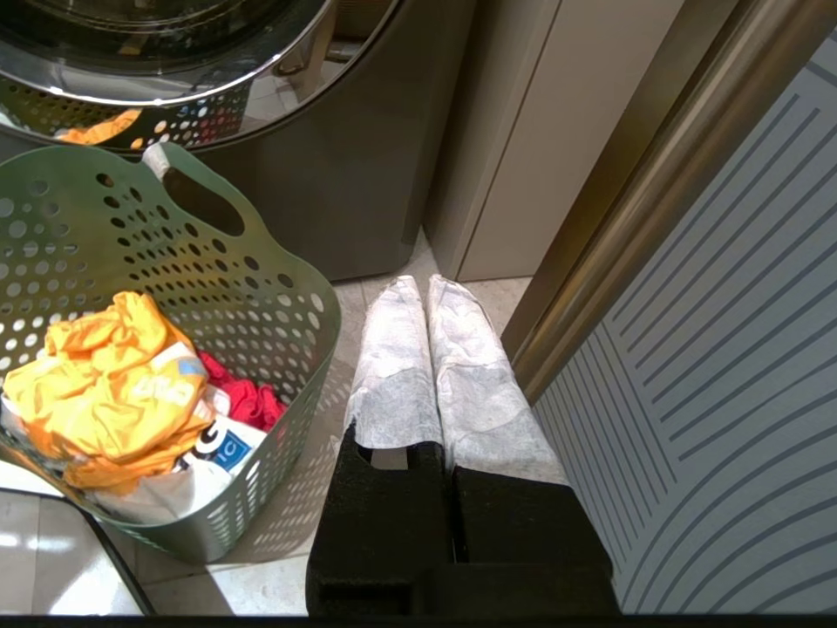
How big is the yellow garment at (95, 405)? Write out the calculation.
Actual span ≈ 20.0 cm
Edges: (30, 441), (194, 352)
Span in the image = √((194 − 30)² + (441 − 352)²) = 187 px
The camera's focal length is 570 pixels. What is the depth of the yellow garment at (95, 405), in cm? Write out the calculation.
Depth = focal length × actual span / span in the image = 570 × 20.0 / 187 = 61.0 cm
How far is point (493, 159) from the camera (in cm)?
70.8
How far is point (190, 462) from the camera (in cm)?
64.9
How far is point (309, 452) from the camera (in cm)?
75.0
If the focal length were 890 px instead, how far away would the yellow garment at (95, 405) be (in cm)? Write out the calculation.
Depth = focal length × actual span / span in the image = 890 × 20.0 / 187 = 95.2 cm
